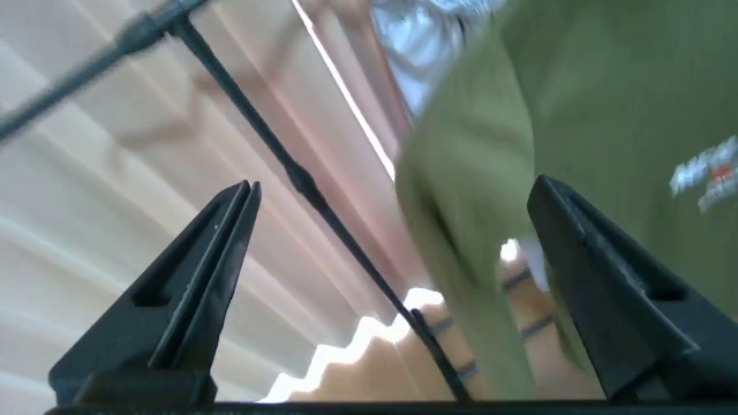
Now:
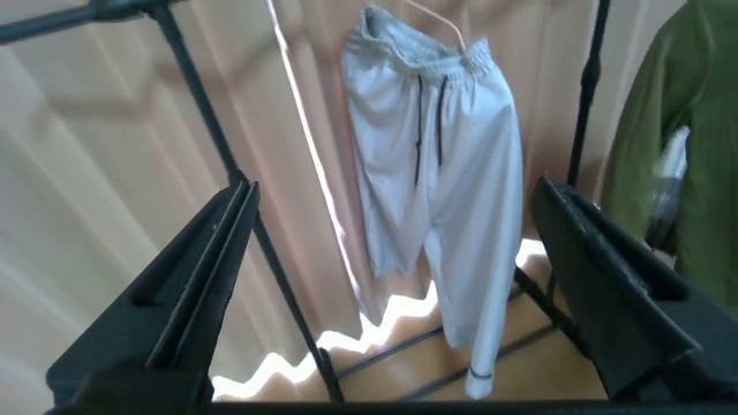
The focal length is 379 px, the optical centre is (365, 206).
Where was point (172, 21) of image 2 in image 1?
[196, 36]
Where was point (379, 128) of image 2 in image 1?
[426, 81]
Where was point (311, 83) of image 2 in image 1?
[345, 53]
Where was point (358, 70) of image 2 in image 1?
[390, 25]
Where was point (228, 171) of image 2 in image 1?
[282, 162]
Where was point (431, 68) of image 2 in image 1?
[471, 4]
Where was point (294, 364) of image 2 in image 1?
[390, 326]
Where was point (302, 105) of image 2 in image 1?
[341, 78]
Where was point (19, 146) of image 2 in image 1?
[106, 185]
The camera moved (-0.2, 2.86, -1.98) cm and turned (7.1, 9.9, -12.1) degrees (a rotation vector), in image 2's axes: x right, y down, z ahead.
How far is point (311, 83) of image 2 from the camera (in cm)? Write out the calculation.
Match in image 1: (345, 53)
Lens distortion: small
Corrected for the turn = (345, 53) rotated by (-7.1, -9.9, 12.1) degrees = (308, 95)
Parallax in y = 95 - 83 = 12 px
Pixels from centre = 95 - 206 = -111 px
Depth = (focal length · move down - pixels from centre · move ahead) / parallax = (379 · 2.86 - (-111) · (-1.98)) / 12 = (1083.94 - 219.78) / 12 = 864.16 / 12 = 72.0 cm
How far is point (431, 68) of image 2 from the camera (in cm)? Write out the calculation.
Match in image 1: (471, 4)
Lens distortion: small
Corrected for the turn = (471, 4) rotated by (-7.1, -9.9, 12.1) degrees = (431, 84)
Parallax in y = 84 - 68 = 16 px
Pixels from centre = 84 - 206 = -122 px
Depth = (focal length · move down - pixels from centre · move ahead) / parallax = (379 · 2.86 - (-122) · (-1.98)) / 16 = (1083.94 - 241.56) / 16 = 842.38 / 16 = 52.6 cm
